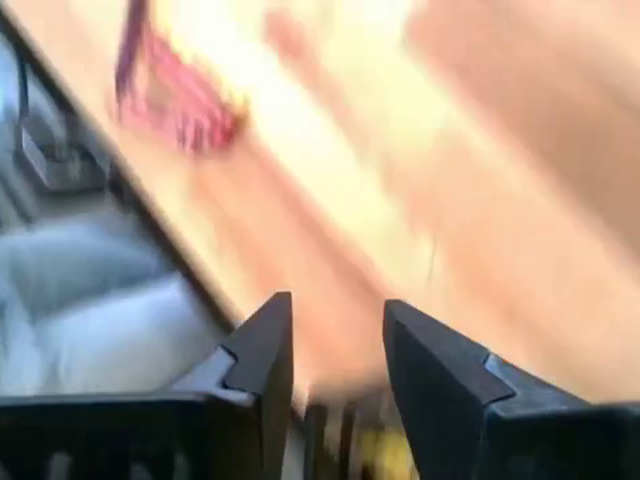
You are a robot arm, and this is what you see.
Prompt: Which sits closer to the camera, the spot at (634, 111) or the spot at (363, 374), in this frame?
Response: The spot at (634, 111).

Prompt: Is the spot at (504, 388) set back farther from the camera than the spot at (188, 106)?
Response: No.

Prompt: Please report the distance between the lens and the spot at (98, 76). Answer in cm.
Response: 30.1cm.

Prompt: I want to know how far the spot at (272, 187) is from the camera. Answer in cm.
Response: 24.4cm.

